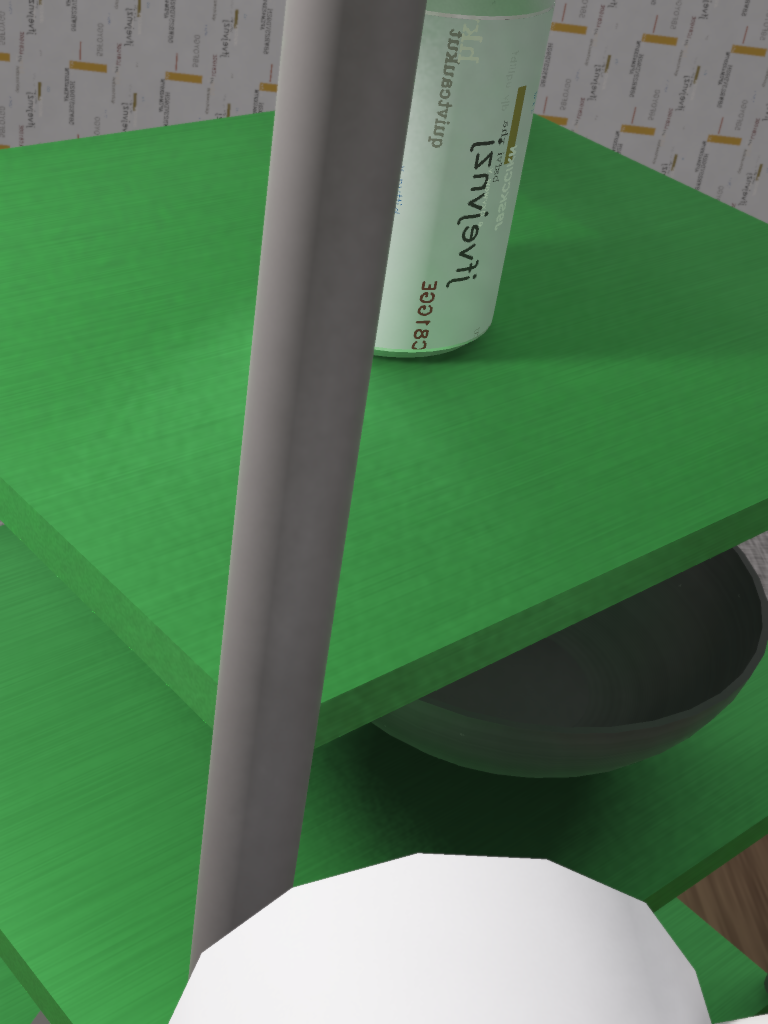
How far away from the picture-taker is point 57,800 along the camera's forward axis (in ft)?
1.691

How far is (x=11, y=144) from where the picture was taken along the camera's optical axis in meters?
2.470

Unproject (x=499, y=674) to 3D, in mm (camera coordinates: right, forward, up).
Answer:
(47, 601, -66)

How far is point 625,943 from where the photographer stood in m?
0.252

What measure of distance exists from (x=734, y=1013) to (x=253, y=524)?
0.519m

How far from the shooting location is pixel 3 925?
0.468m

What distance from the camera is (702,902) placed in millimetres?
768

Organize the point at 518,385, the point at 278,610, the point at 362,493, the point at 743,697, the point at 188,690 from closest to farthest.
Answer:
1. the point at 278,610
2. the point at 188,690
3. the point at 362,493
4. the point at 518,385
5. the point at 743,697

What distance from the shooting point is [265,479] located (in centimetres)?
26.4

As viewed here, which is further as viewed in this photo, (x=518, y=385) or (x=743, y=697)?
(x=743, y=697)

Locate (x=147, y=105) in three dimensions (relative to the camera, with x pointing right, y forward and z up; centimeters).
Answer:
(-39.2, 244.9, 67.3)

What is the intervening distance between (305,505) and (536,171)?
38.2cm

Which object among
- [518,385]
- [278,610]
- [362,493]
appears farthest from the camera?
[518,385]

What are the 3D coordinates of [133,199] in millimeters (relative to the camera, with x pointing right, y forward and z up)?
(-90, 530, 112)

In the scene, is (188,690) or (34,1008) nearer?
(188,690)

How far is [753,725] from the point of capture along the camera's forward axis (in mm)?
603

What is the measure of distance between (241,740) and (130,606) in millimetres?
56

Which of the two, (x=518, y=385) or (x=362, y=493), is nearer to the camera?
(x=362, y=493)

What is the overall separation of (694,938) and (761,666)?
0.172 meters

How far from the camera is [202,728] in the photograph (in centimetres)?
55.6

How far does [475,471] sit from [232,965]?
0.602ft

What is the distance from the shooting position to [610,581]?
37.9cm

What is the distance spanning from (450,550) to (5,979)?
39.0 cm
